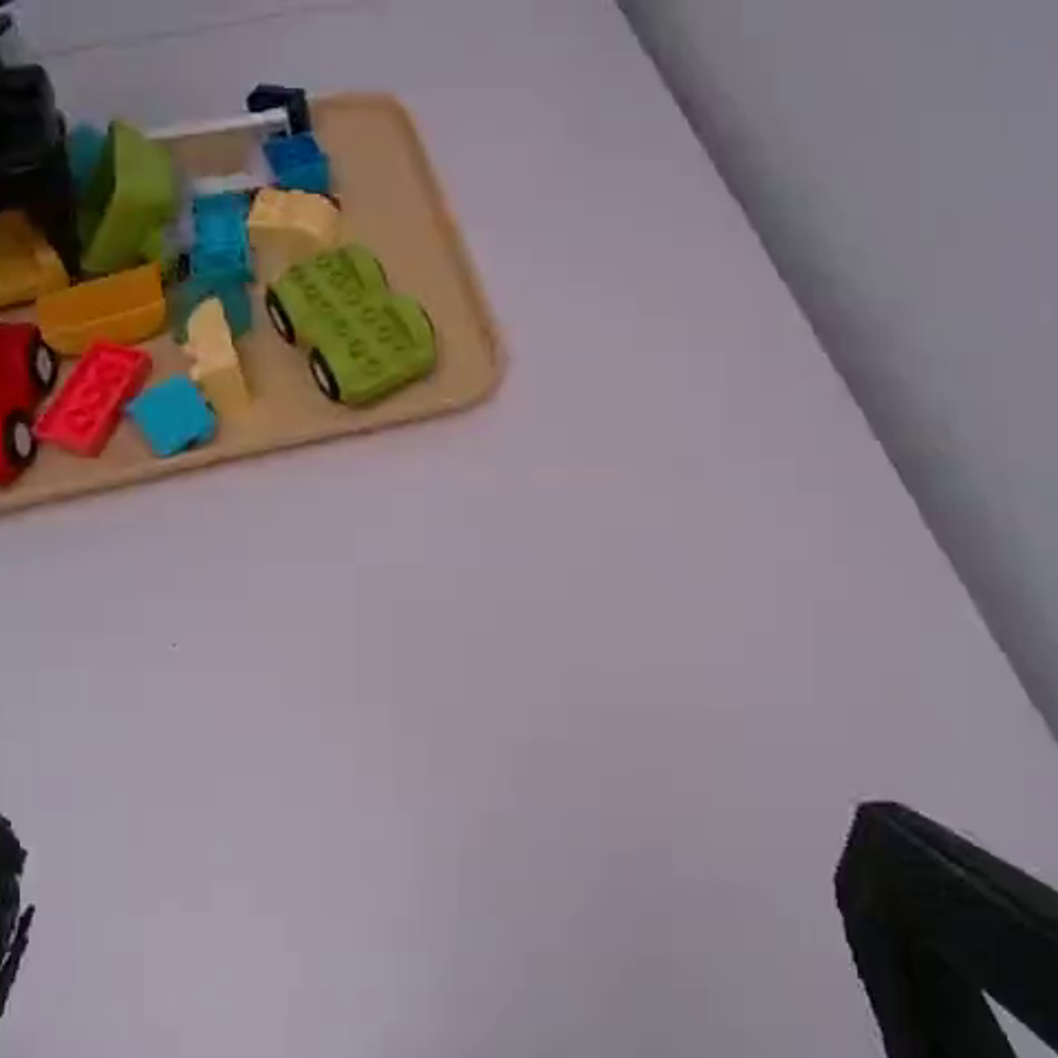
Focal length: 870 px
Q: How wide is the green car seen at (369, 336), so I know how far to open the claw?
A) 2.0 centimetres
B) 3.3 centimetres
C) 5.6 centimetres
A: C
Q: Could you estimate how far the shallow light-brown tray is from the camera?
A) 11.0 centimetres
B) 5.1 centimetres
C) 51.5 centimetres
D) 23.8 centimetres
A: C
